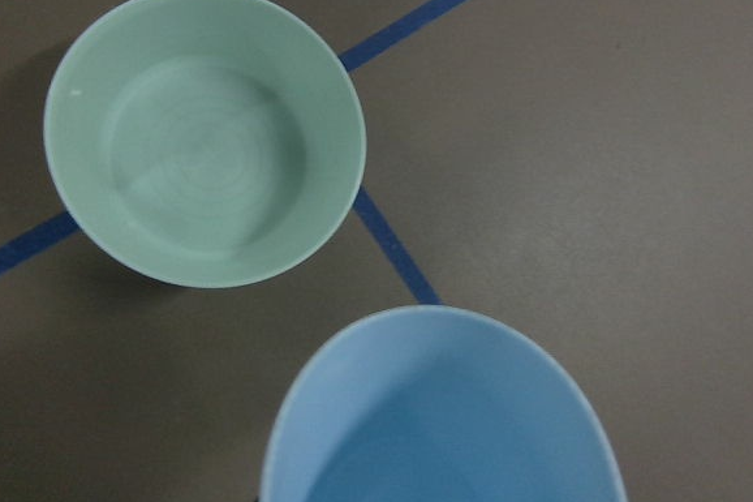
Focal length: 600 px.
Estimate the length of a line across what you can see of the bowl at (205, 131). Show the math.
Actual size ~ 11.7 cm
Edge pixels: (44, 136), (364, 136)
Size in pixels = 364 - 44 = 320 px
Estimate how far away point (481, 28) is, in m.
0.31
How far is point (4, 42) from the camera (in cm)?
25.0
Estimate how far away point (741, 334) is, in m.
0.33
